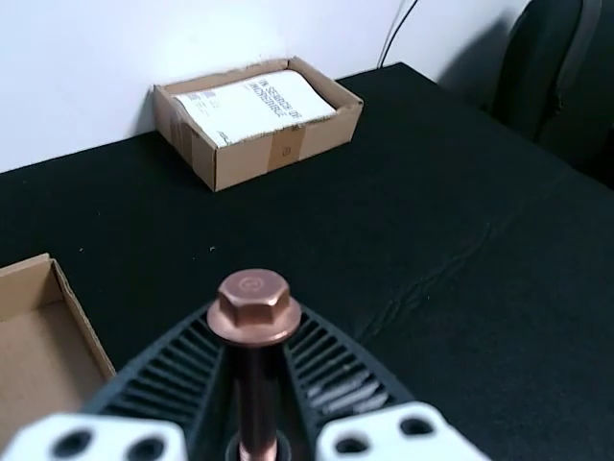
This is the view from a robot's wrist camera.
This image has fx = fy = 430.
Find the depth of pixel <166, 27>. About 0.462 meters from the camera.
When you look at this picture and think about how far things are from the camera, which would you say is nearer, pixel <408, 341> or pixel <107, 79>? Pretty sure it's pixel <408, 341>.
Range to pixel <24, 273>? Its depth is about 0.308 meters.
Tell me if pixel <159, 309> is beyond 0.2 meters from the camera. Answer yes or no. yes
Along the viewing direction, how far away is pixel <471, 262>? Somewhere near 0.435 meters.
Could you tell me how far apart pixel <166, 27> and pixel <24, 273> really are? Roughly 0.293 meters in a straight line.
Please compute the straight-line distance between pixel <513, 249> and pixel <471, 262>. 0.058 meters
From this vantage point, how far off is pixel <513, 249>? Roughly 0.457 meters from the viewpoint.
